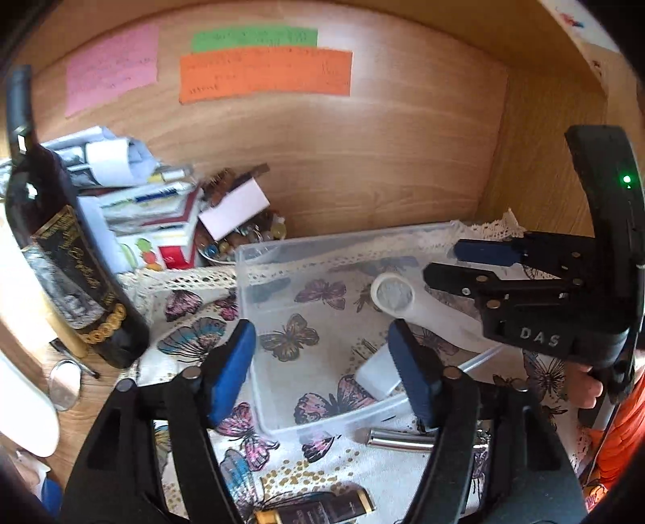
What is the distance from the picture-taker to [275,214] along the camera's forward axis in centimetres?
29.1

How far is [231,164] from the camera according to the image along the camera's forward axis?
0.279 m

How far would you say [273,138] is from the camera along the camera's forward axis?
10.83 inches

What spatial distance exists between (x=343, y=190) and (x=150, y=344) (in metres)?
0.313

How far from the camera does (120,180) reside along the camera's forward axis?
0.151 m

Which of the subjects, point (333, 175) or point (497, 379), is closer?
point (497, 379)

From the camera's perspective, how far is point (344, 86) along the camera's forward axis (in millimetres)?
252

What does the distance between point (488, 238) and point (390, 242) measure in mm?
198

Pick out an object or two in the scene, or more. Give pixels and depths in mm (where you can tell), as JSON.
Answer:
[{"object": "metal cylinder", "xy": [399, 439], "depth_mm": 142}, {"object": "dark gold-trimmed box", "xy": [319, 510]}, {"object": "white plastic scoop", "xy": [393, 296], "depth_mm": 235}, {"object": "dark wine bottle", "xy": [73, 274]}, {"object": "small white block", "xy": [377, 377], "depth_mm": 165}, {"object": "clear plastic bin", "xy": [343, 240]}]

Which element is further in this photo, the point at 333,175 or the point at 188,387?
the point at 333,175

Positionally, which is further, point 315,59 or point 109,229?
point 315,59

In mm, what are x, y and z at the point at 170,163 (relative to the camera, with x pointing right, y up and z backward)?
(-189, 121, -250)

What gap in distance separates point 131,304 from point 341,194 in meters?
0.304

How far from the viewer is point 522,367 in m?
0.187

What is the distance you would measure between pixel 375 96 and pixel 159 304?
14.22 inches

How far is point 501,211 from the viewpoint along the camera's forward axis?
0.380m

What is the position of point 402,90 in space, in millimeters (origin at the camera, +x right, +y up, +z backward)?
(110, 233, -269)

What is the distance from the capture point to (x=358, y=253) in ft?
1.031
